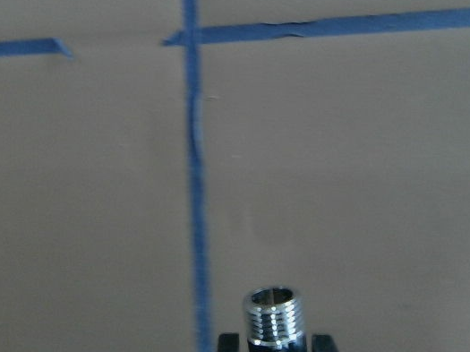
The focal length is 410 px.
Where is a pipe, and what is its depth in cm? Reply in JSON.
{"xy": [272, 316], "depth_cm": 13.9}
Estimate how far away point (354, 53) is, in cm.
23.0
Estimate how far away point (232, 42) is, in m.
0.243
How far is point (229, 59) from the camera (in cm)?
24.3
